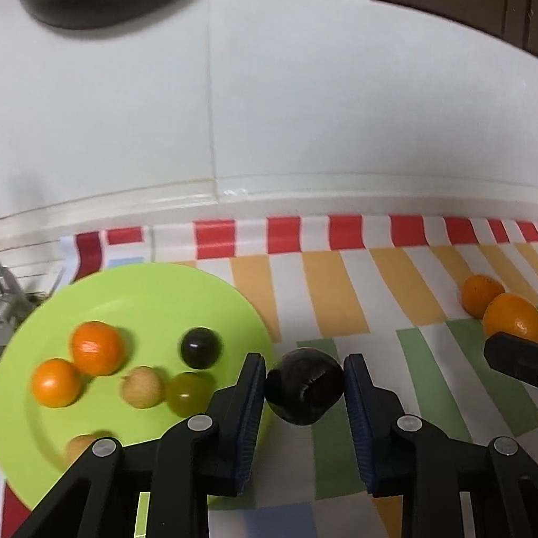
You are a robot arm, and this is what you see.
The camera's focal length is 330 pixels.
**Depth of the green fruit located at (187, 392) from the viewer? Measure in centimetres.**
16.6

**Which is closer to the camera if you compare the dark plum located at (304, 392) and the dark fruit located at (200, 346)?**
dark plum

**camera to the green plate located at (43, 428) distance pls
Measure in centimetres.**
14.8

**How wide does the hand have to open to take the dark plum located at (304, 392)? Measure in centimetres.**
3.1

